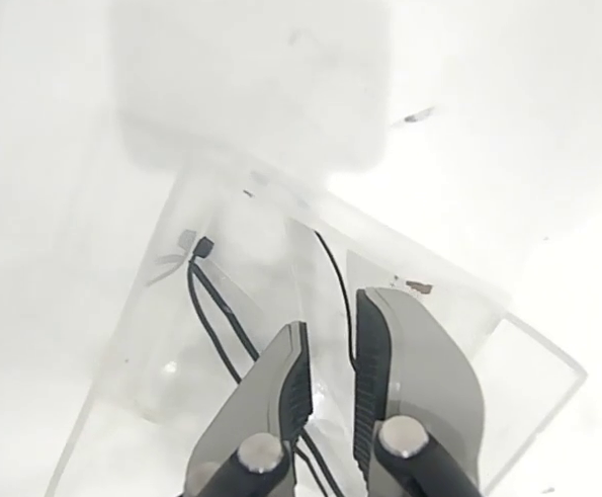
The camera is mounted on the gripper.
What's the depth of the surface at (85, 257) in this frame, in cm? About 14.0 cm from the camera.
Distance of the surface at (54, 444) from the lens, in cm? It's roughly 15.5 cm from the lens.
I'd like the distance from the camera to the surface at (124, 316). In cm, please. Roughly 14.4 cm from the viewpoint.
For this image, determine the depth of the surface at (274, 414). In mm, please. The surface at (274, 414) sits about 94 mm away.
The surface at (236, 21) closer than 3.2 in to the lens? No.
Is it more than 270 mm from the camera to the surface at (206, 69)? No.
